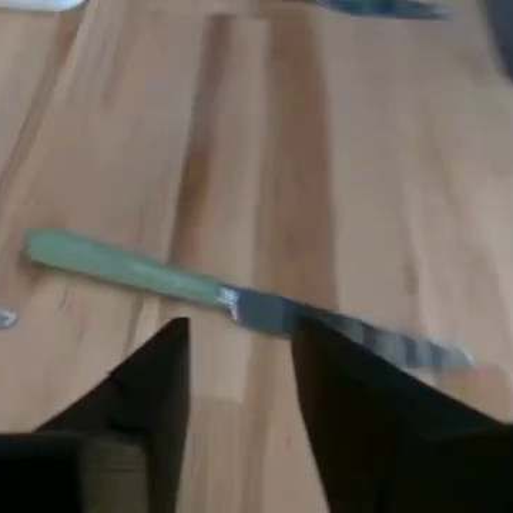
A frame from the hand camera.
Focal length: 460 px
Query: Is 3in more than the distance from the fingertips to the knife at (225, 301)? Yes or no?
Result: no
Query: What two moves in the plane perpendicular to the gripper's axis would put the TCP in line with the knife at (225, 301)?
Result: 0.1in to the right, 1.7in down
